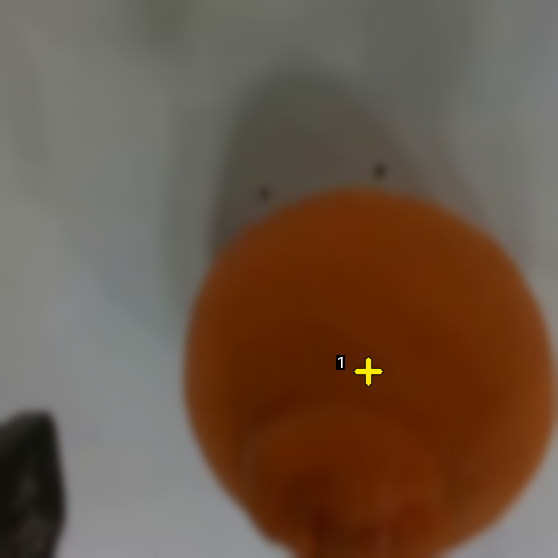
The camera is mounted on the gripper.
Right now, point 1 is 2 cm from the gripper tips.
